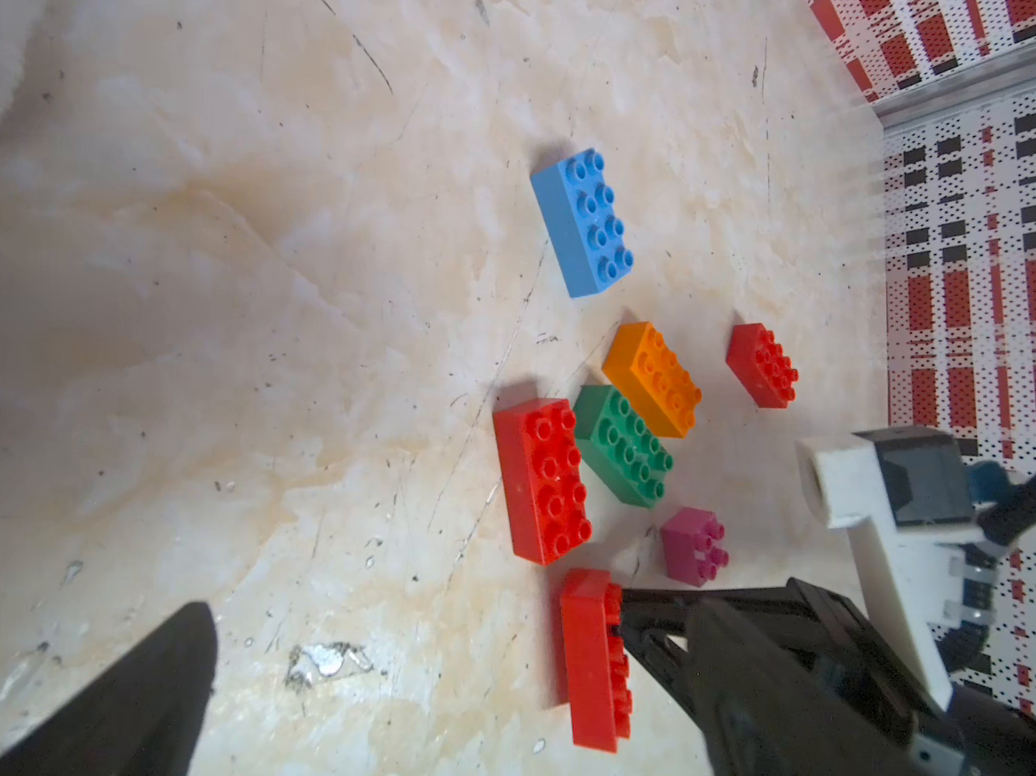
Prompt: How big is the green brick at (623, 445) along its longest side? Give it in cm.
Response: 6.5 cm

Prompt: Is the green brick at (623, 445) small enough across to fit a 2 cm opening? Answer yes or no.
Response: no

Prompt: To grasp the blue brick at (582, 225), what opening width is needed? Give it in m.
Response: 0.035 m

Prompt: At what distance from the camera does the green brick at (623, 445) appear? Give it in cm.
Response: 24.4 cm

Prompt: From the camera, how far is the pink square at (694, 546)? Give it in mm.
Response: 285 mm

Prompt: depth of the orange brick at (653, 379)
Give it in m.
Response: 0.266 m

